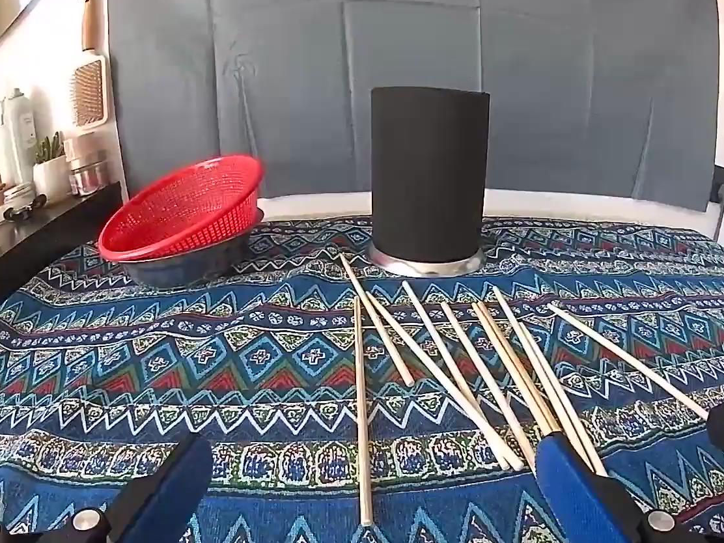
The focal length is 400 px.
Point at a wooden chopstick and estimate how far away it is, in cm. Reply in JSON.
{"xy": [396, 359], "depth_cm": 24.6}
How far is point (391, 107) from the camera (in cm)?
29.6
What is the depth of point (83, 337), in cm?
27.4
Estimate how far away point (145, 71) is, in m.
0.468
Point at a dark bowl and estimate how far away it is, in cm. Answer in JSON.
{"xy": [201, 264], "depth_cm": 33.0}
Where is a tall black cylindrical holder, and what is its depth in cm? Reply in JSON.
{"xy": [429, 132], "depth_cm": 29.5}
